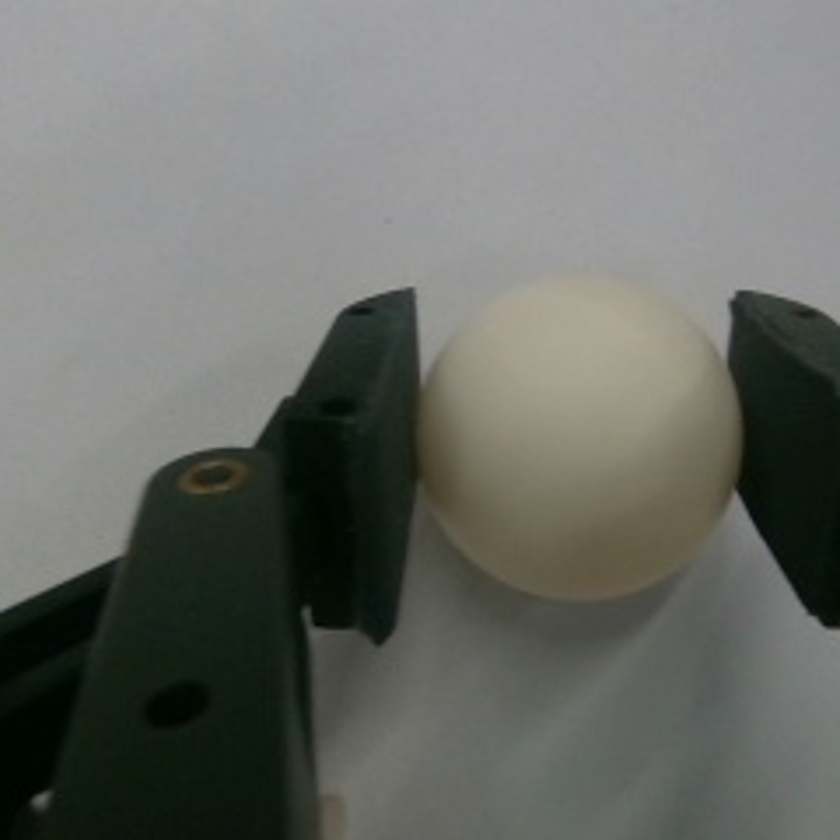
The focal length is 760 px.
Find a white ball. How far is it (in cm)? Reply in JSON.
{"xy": [579, 421], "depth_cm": 8.4}
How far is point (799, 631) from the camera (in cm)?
11.1
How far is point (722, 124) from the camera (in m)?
0.146
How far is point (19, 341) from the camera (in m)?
0.107
